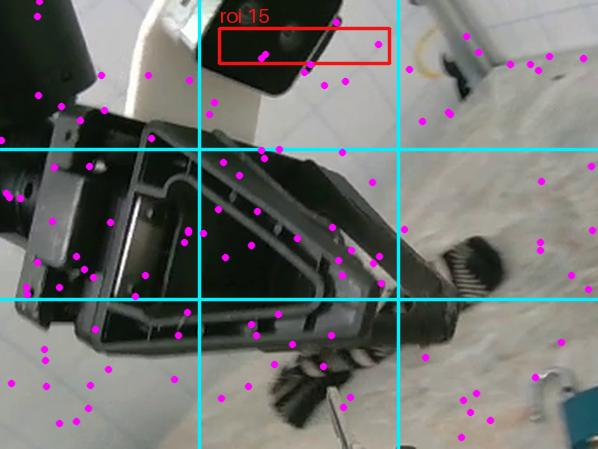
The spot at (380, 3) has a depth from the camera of 88.2 centimetres.
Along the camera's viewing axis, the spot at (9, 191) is 25.9 centimetres out.
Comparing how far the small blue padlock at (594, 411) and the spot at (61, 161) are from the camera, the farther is the small blue padlock at (594, 411).
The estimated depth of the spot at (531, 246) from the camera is 56.2 centimetres.
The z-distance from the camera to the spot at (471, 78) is 94.7 centimetres.
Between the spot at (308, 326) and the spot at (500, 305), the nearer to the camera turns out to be the spot at (308, 326).
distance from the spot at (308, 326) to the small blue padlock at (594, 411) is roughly 29.4 centimetres
